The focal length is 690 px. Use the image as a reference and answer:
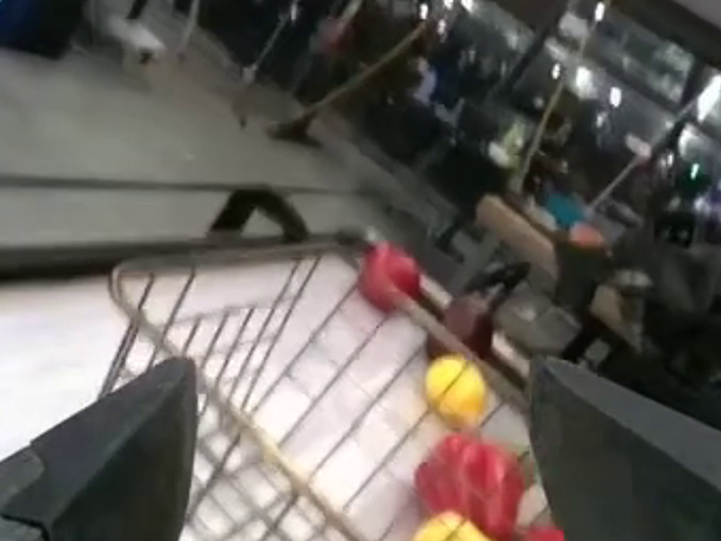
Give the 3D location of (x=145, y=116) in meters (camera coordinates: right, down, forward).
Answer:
(-1.102, -0.789, 3.441)

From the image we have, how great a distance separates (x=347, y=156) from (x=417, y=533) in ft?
14.13

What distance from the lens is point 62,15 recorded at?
3173 millimetres

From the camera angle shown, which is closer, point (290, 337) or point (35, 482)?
point (35, 482)

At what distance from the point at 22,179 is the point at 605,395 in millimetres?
2430

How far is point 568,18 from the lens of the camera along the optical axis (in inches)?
163.70

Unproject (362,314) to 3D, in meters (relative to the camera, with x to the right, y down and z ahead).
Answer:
(0.001, 0.047, 0.743)

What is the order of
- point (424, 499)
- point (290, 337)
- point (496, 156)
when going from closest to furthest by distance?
point (424, 499) < point (290, 337) < point (496, 156)

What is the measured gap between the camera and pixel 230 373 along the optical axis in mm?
497

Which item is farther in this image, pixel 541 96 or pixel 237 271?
pixel 541 96

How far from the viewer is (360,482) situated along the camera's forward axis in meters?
0.49

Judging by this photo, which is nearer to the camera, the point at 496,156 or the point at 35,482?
the point at 35,482

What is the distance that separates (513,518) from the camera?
47.6 centimetres

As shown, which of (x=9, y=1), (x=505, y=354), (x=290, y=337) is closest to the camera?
(x=290, y=337)

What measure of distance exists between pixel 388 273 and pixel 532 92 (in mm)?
3485

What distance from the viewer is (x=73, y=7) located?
3192 mm

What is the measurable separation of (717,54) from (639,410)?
177.88 inches

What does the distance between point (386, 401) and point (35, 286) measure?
1.022 feet

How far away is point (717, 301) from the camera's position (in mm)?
562

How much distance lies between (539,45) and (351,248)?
354.1 cm

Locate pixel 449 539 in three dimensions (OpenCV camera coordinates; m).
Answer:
(0.054, 0.165, 0.427)

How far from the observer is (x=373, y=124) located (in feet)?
14.96

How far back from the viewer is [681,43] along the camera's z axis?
4035 millimetres
